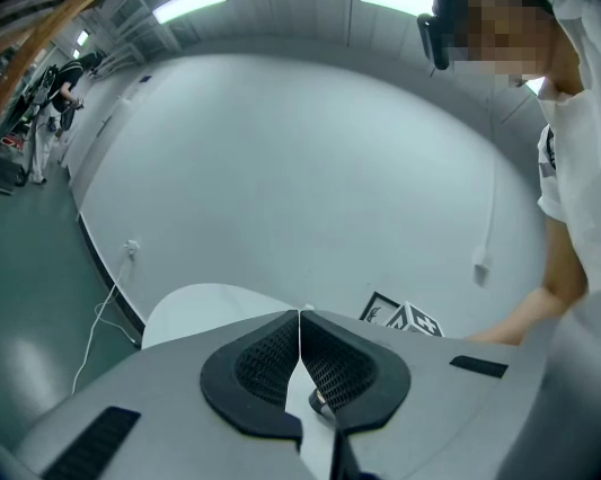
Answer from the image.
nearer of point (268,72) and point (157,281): point (157,281)
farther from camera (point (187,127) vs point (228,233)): point (187,127)
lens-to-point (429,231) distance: 68.4 cm
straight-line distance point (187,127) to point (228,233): 84.5 cm
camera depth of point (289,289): 70.9 cm
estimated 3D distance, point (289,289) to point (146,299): 85.5 cm
